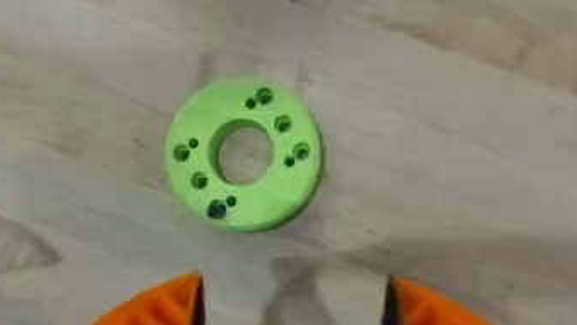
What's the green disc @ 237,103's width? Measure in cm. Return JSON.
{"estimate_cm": 8.9}
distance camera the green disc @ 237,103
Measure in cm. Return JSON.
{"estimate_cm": 35.6}
